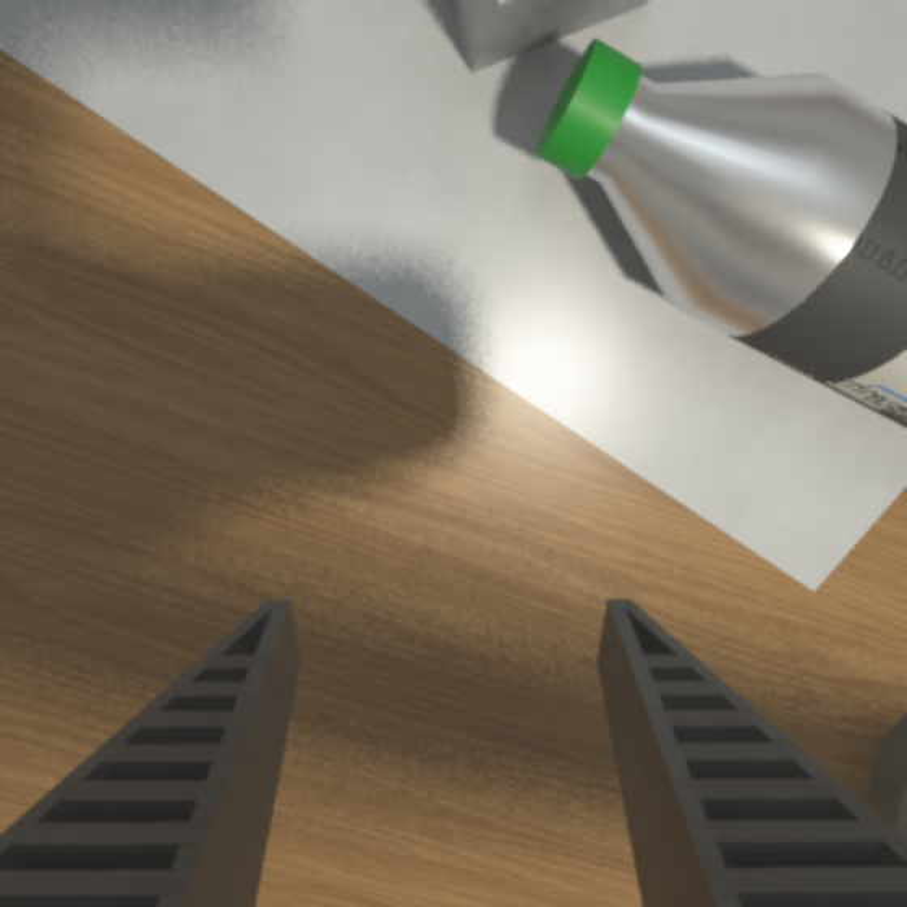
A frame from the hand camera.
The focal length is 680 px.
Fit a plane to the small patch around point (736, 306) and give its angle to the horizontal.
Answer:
57 deg
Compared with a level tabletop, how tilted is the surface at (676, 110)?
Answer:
36 deg
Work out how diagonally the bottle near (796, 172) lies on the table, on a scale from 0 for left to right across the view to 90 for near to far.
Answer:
26 deg
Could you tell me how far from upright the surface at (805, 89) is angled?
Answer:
34 deg
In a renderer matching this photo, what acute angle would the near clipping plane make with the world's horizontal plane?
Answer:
17 deg
